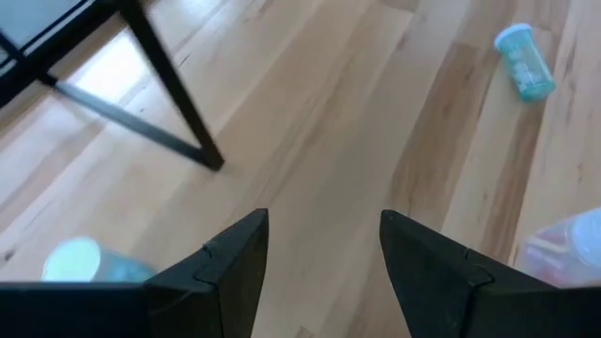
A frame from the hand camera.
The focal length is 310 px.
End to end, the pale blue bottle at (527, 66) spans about 7 cm.
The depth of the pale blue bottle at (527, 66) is 25 cm.
